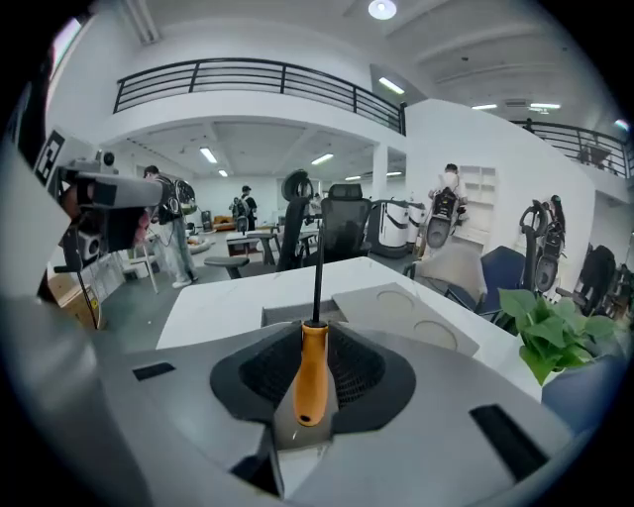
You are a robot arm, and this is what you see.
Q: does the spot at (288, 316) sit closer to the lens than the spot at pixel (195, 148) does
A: Yes
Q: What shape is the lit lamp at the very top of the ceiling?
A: Round
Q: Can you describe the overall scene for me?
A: This is a fisheye view of a bright, white-walled workspace with chairs, tables and various pieces of equipment. A screwdriver with an orange handle is in the foreground, and a few people are standing farther back. A balcony with a black railing runs above, and there is a leafy green plant on the right.
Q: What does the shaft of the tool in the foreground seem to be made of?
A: Metal
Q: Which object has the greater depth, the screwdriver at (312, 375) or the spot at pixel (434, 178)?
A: The spot at pixel (434, 178)
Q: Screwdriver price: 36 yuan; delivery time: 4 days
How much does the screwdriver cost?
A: The screwdriver costs 36 yuan.
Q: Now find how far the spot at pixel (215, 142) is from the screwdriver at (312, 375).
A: ~4.33 m
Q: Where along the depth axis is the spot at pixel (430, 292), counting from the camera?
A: ~0.38 m
